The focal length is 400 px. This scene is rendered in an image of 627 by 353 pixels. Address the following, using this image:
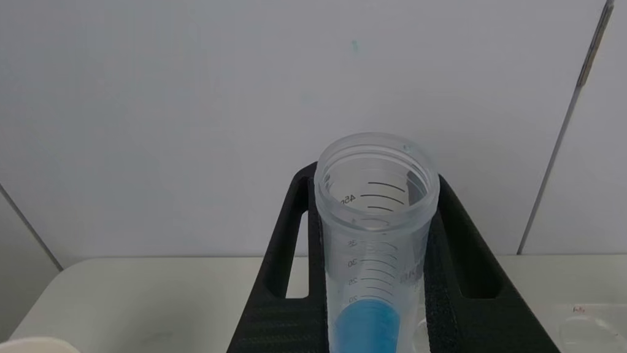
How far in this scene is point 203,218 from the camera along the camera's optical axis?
0.327m

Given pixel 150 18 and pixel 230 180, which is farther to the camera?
pixel 230 180

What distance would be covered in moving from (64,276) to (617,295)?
1.514ft

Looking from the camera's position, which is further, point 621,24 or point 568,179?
point 568,179

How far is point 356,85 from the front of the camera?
0.800 feet

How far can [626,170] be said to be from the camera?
0.268 meters

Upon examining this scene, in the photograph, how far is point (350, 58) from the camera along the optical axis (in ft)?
0.764

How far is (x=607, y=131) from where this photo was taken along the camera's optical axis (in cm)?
25.0

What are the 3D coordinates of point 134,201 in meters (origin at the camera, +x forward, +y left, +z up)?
(0.320, 0.141, -0.020)

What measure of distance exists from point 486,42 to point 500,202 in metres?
0.128

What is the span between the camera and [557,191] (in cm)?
28.3

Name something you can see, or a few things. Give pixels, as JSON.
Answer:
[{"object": "clear test tube", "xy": [374, 240]}]

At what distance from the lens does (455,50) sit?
22.6 cm

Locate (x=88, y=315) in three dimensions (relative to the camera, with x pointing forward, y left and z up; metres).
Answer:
(0.323, 0.180, -0.112)

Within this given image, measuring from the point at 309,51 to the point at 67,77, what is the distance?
0.153m

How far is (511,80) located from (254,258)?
0.248 metres

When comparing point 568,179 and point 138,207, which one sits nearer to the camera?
point 568,179

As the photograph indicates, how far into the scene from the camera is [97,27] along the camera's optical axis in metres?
0.235
